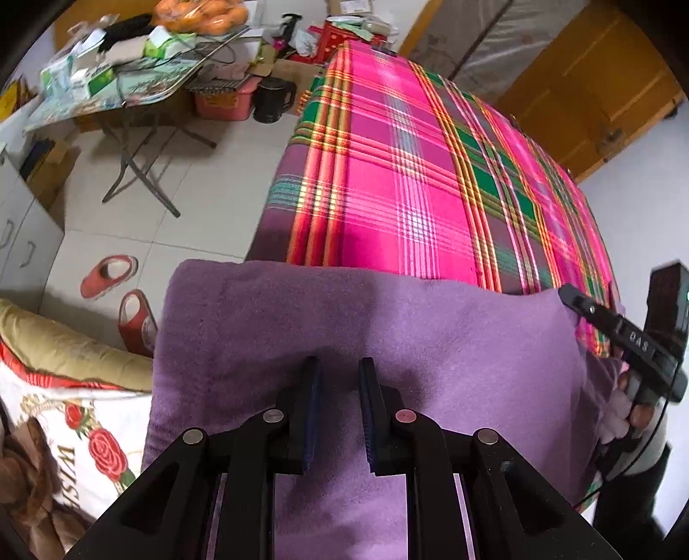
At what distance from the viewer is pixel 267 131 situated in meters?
1.077

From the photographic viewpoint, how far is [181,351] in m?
0.095

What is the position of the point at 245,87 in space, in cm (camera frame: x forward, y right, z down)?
(87.0, -44.2, -94.9)

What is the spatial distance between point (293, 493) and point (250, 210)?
98.0 centimetres

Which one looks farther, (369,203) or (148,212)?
(148,212)

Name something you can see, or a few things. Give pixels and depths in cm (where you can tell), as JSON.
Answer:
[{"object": "folding table", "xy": [128, 99]}, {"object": "purple fleece garment", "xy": [387, 328], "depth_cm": 12.8}, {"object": "black kettle", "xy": [273, 101], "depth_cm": 99.0}, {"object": "rose-printed quilt", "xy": [85, 431]}, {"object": "wooden wardrobe", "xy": [594, 86]}]

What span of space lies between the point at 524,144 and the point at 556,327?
43.8 centimetres

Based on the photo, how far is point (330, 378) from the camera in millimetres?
115

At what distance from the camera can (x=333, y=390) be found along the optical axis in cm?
11.4

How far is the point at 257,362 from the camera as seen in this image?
105 mm

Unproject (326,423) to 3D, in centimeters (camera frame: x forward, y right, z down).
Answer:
(10.9, -0.7, 5.7)

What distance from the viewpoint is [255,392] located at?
0.102m

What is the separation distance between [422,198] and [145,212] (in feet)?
3.393

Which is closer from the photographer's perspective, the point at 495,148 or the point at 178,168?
the point at 495,148

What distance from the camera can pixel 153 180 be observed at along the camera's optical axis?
0.822m

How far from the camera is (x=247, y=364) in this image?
0.340 ft

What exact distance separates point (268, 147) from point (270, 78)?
0.390 meters
